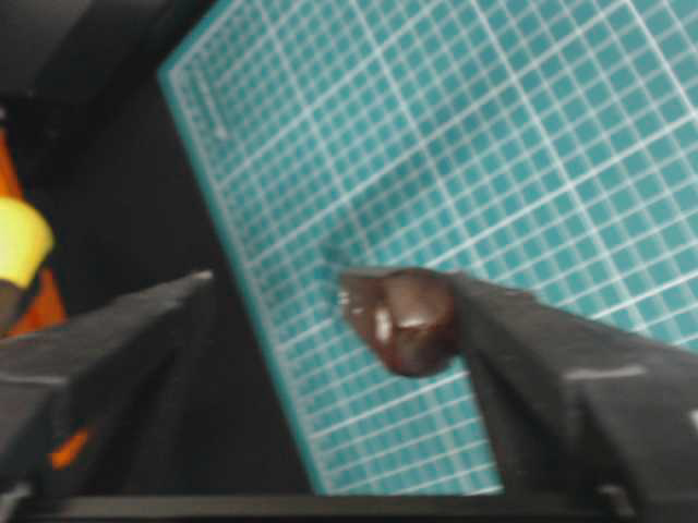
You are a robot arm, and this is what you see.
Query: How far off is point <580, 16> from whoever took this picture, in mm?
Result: 273mm
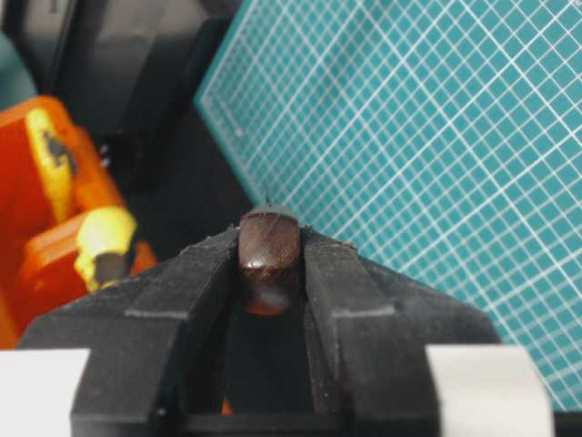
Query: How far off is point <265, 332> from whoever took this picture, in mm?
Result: 540mm
